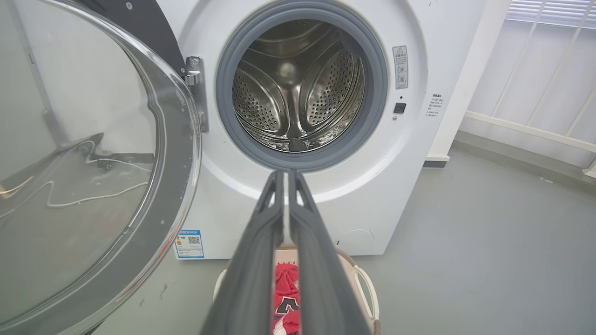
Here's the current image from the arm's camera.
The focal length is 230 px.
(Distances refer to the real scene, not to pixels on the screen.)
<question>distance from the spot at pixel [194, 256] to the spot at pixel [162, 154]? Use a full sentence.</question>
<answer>As the crow flies, the spot at pixel [194, 256] to the spot at pixel [162, 154] is 400 mm.</answer>
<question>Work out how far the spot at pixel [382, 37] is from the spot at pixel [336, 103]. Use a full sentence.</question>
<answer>As the crow flies, the spot at pixel [382, 37] to the spot at pixel [336, 103] is 449 mm.</answer>
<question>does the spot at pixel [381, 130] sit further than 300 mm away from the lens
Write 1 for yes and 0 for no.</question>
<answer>1</answer>
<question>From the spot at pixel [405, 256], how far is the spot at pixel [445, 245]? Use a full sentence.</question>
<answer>A straight line from the spot at pixel [405, 256] to the spot at pixel [445, 245] would be 183 mm long.</answer>
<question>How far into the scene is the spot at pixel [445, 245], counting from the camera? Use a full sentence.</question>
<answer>The spot at pixel [445, 245] lies at roughly 797 mm from the camera.</answer>
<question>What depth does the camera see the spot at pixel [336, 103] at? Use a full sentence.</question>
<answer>The camera is separated from the spot at pixel [336, 103] by 859 mm.</answer>
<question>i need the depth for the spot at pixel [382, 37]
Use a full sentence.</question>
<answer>Looking through the camera, the spot at pixel [382, 37] is about 410 mm away.</answer>
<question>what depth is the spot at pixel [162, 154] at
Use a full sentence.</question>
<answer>The spot at pixel [162, 154] is at a depth of 329 mm.</answer>
